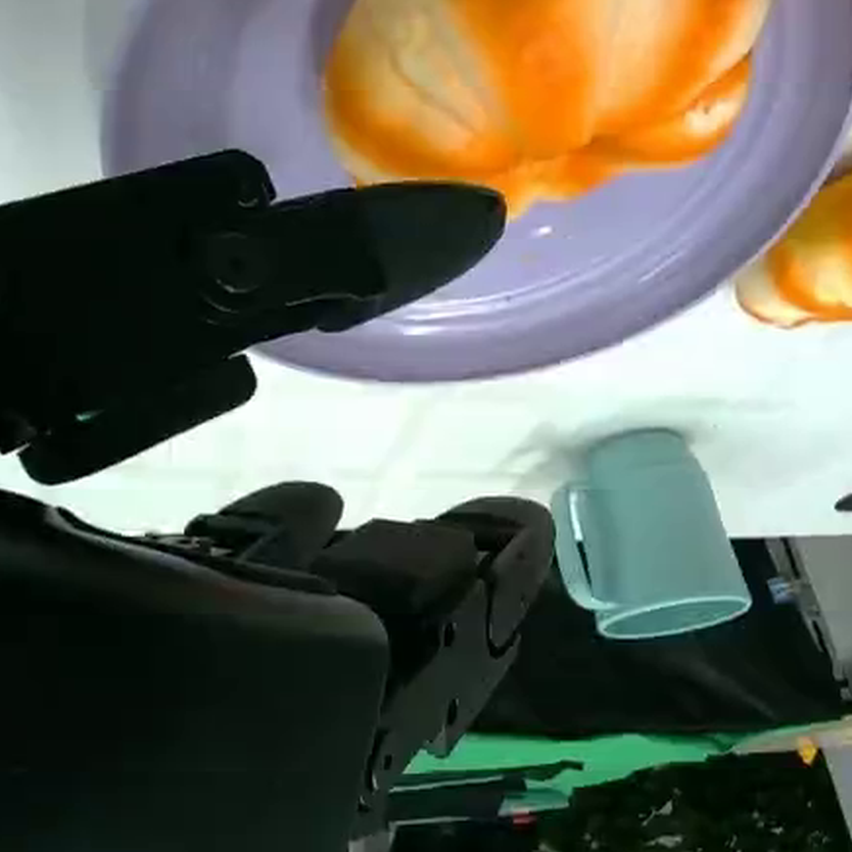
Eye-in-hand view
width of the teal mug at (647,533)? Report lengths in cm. 8.8
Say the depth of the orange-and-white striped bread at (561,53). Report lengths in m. 0.142
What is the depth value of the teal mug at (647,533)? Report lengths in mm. 379
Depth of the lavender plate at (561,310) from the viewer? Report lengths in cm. 27.8
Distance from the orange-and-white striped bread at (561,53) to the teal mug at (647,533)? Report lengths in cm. 28.0
